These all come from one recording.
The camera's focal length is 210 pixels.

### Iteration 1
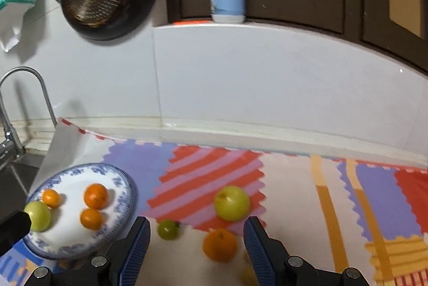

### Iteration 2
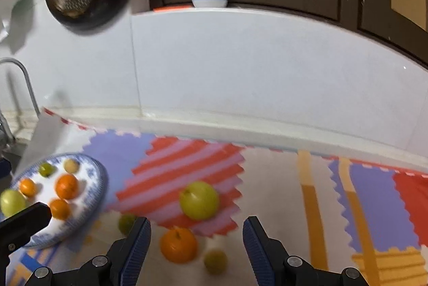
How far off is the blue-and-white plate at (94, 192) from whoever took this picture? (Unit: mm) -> 288
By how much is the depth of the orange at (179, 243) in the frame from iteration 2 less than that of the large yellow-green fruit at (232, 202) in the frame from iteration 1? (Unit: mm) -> 58
